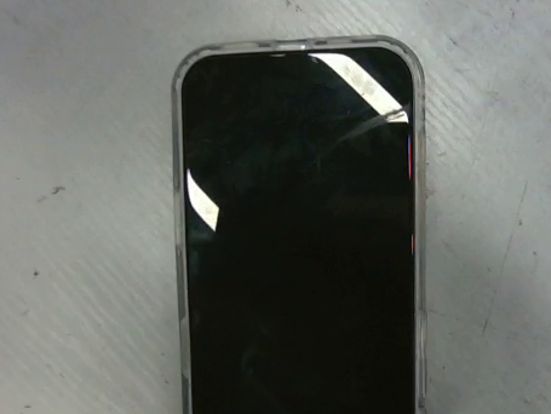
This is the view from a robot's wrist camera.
[request] Give me the range from the camera to the surface at (447, 11). (in millimeters) Just the number.
[reply] 120
[request] How far back from the lens is the surface at (321, 141) in millimeters? Just the number.
[reply] 133
[request] Estimate how far from the lens the surface at (24, 395) is. (in millimeters) Just the number.
[reply] 178
[request] what is distance of the surface at (399, 174) to the camera
(in millimeters) Just the number.
[reply] 133
[request] What is the depth value of the surface at (133, 304) in millimeters? Just the number.
[reply] 160
[request] I'd like the distance from the camera to the surface at (514, 271). (in millimeters) Just the number.
[reply] 137
[request] I need to know: is the surface at (5, 6) over 300 mm from the camera? Return a boolean.
[reply] false
